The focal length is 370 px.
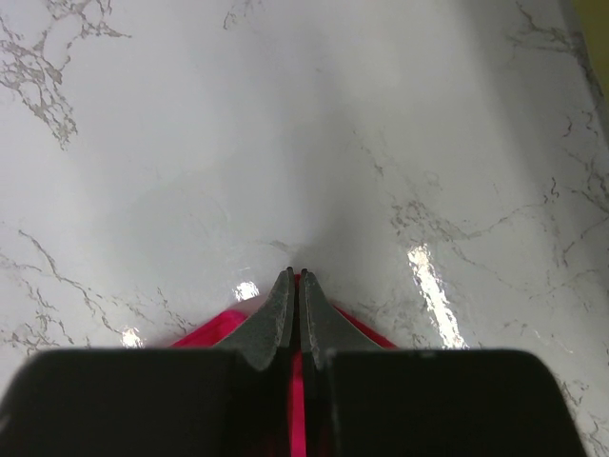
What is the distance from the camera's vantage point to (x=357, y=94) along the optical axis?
141mm

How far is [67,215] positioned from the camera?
166 millimetres

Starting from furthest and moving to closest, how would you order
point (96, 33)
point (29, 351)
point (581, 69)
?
point (29, 351)
point (96, 33)
point (581, 69)

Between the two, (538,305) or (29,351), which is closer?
(538,305)

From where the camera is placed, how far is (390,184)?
14.4 centimetres

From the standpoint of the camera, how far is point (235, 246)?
0.511ft

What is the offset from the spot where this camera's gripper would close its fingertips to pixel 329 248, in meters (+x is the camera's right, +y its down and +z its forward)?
(0.013, -0.013, 0.001)

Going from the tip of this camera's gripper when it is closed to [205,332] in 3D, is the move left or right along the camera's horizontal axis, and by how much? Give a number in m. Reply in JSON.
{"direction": "left", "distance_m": 0.040}

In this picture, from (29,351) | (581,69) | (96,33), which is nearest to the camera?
(581,69)

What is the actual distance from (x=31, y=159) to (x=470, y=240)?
0.190 metres

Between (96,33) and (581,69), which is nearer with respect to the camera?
(581,69)

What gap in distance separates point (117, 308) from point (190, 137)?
8.4 cm

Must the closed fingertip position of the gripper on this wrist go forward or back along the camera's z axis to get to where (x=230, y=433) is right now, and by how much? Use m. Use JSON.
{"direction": "back", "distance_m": 0.113}

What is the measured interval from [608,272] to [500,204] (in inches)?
1.84

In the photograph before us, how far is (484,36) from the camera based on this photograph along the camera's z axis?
13.3 centimetres

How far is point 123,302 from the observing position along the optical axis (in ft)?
0.548

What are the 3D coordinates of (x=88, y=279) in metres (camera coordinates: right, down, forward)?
(-0.098, 0.023, 0.168)

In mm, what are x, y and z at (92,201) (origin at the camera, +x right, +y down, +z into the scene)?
(-93, -12, 163)

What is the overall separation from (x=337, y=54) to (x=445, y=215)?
0.243ft

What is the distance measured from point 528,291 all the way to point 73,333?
0.198m

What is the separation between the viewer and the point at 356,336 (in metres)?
0.084

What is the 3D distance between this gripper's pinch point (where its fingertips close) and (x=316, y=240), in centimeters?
1.8

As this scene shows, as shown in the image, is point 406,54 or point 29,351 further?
point 29,351

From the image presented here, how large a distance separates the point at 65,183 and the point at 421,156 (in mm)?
152

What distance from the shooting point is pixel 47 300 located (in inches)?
6.80

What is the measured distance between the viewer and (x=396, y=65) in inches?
5.44

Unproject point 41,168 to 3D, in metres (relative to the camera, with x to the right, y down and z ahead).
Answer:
(-0.117, -0.027, 0.165)
